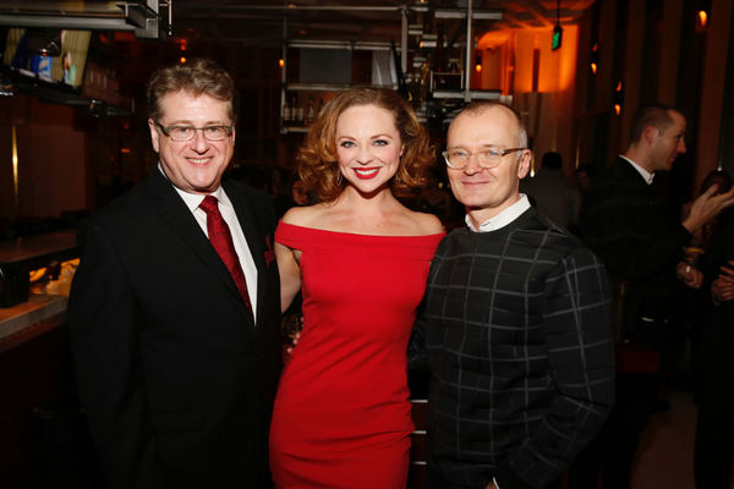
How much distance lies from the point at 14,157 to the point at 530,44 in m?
8.66

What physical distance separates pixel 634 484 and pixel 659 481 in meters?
0.18

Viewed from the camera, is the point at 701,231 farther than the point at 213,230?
Yes

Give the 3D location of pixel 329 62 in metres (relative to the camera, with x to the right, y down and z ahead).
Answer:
(-0.38, -1.87, 6.21)

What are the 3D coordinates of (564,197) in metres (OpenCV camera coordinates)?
(1.89, -0.45, 5.76)

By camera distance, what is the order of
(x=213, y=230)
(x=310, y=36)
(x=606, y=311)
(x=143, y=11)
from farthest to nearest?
(x=310, y=36) > (x=143, y=11) > (x=213, y=230) > (x=606, y=311)

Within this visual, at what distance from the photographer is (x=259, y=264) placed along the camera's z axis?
185cm

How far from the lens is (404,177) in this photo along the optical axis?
2164mm

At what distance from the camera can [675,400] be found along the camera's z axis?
490cm

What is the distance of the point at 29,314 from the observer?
2.91 m

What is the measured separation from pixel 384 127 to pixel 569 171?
894 cm

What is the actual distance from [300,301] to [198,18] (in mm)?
5598

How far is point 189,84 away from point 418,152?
0.85 metres

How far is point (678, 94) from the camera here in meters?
6.17

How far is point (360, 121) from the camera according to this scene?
1.94 meters

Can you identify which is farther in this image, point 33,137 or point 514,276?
point 33,137

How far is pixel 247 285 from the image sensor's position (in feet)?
5.88

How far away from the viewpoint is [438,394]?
1678 mm

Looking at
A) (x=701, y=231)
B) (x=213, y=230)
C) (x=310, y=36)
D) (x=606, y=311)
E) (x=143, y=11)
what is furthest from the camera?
(x=310, y=36)

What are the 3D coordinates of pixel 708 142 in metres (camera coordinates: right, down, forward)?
(3.04, -0.91, 5.36)

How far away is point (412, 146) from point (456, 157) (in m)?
0.53

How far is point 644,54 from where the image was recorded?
24.1 ft

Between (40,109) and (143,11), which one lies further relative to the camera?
(40,109)
